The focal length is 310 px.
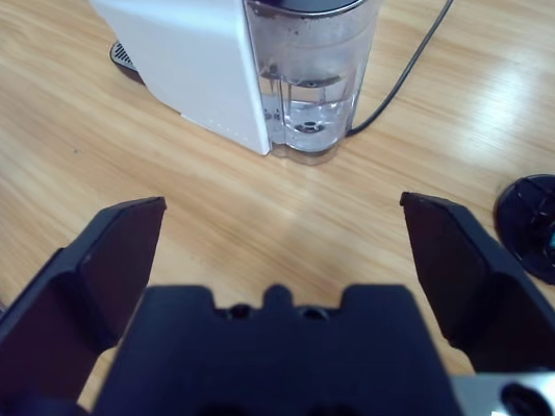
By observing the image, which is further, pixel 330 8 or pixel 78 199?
pixel 78 199

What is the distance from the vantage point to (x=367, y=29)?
21.3 cm

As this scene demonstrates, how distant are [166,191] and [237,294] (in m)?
0.140

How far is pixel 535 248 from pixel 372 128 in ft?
0.626

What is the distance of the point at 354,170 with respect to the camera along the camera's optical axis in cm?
32.6

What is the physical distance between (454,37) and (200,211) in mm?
386

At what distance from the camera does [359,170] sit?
0.326m

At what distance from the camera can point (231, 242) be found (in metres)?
0.304

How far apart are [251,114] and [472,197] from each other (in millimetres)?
228

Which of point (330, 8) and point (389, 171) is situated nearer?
point (330, 8)

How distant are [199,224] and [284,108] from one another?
0.466 feet

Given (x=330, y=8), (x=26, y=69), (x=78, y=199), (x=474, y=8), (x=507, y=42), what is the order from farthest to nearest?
1. (x=26, y=69)
2. (x=474, y=8)
3. (x=507, y=42)
4. (x=78, y=199)
5. (x=330, y=8)

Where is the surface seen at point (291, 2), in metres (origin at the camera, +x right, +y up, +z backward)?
(0.008, 0.123, -0.187)

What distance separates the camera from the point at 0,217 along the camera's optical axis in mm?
342

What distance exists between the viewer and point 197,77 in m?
0.288

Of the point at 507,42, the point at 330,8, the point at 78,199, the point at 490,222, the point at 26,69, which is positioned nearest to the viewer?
the point at 330,8

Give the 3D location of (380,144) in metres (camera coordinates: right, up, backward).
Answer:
(0.113, 0.069, -0.338)

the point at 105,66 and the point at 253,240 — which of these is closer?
the point at 253,240

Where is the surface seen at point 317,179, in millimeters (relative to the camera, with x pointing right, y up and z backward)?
(42, 30, -326)

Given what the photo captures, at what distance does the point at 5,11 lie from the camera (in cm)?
52.1

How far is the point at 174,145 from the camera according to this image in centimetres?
36.2

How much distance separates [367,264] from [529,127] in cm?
23.9

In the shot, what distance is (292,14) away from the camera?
184mm
